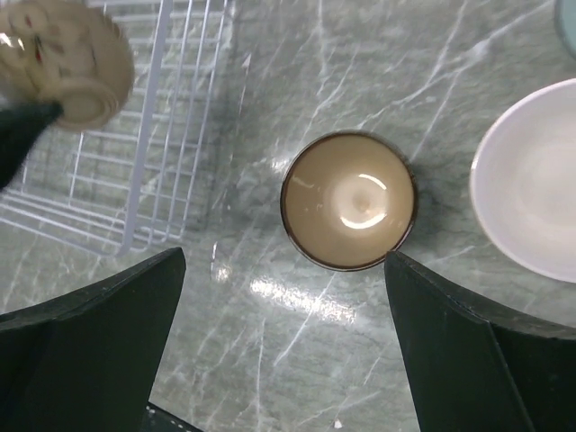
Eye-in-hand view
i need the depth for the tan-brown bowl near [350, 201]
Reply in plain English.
Close to 12.9 in.

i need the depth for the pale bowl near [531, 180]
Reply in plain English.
Close to 9.7 in.

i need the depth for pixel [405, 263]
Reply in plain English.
Close to 4.9 in.

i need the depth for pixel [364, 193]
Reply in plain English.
Close to 12.8 in.

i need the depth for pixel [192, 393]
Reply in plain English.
Close to 15.9 in.

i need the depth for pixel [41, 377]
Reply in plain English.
Close to 2.7 in.

